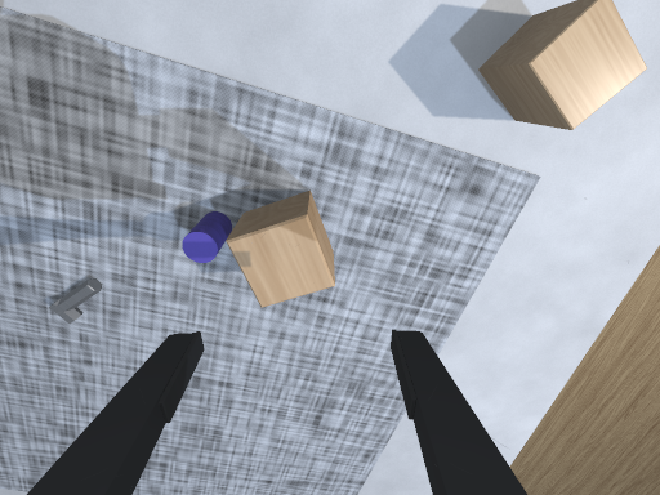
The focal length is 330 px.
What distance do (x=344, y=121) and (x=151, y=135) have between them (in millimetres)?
101

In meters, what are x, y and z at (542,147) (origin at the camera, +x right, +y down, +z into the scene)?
(0.116, -0.055, 0.178)

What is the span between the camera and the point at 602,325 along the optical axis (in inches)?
9.22

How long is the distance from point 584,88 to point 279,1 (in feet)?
0.436

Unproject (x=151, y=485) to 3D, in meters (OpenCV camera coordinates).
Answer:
(-0.168, 0.224, 0.306)

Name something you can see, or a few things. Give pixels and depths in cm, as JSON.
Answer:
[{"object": "cube", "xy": [284, 249], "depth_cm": 15.4}, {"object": "cylinder", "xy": [206, 237], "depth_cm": 16.3}, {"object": "hex key", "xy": [75, 298], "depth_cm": 20.3}, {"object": "block", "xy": [563, 65], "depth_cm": 12.1}]

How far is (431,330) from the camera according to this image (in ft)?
0.755

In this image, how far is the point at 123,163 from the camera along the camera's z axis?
0.175m

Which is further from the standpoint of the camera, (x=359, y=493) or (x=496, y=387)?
(x=359, y=493)

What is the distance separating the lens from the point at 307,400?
25.9 centimetres

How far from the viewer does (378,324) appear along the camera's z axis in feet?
0.744

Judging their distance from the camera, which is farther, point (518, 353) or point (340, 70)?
point (518, 353)

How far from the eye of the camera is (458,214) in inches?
7.55

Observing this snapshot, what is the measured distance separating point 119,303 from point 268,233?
136 millimetres

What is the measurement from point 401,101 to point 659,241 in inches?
7.44

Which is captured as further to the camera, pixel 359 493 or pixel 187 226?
pixel 359 493

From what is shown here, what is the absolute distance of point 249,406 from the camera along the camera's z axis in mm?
261

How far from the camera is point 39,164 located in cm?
17.5
